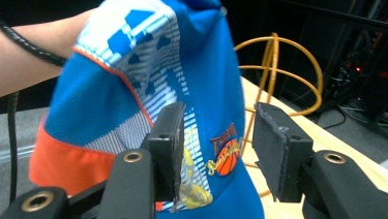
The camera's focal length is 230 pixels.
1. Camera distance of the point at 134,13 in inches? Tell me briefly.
Approximately 5.1 inches.
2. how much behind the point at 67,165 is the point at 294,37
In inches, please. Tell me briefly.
Looks like 49.6 inches.
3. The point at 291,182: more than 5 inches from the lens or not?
No.
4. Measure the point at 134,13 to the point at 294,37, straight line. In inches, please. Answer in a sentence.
It comes to 58.3 inches.
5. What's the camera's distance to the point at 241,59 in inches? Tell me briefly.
Somewhere near 63.3 inches.
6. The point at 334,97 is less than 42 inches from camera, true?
No.
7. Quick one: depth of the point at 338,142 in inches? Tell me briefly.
About 20.9 inches from the camera.
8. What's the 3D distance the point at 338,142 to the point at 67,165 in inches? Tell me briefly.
About 22.9 inches apart.
